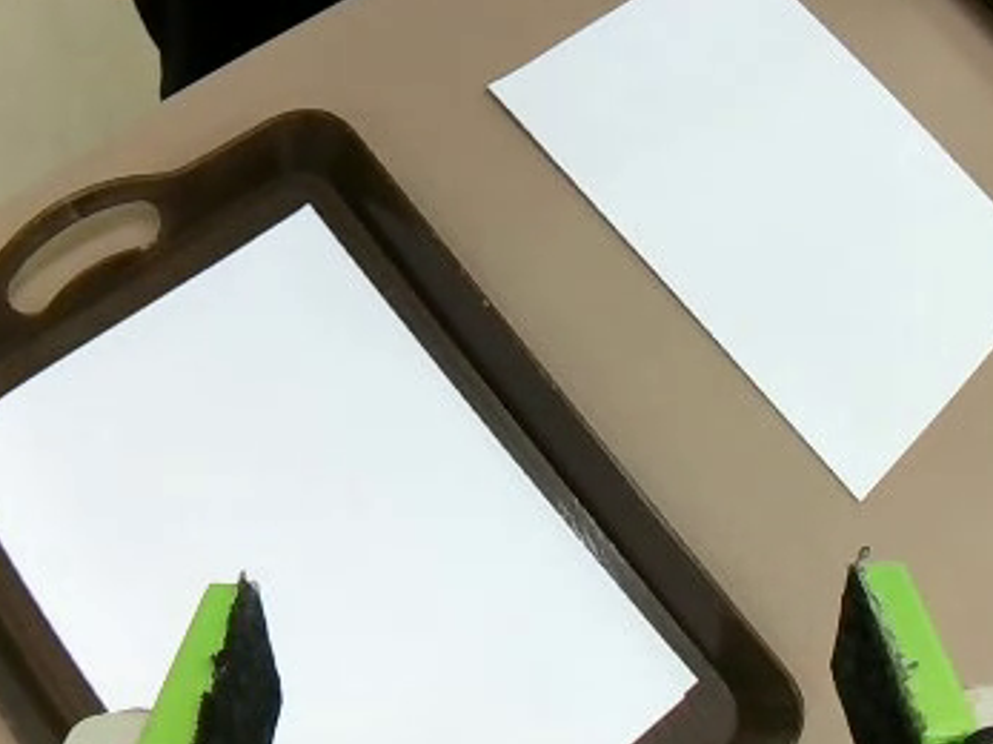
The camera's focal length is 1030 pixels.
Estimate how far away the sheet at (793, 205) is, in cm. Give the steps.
True size ≈ 29.6 cm
Endpoints: (615, 8), (959, 388)
Size in the image = √((959 − 615)² + (388 − 8)²) = 513 px
Distance = focal length × true size ÷ size in the image = 1030 × 29.6 ÷ 513 = 59.4 cm
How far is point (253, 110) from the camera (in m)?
0.526
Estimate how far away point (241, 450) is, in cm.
45.3
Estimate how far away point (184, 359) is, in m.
0.463
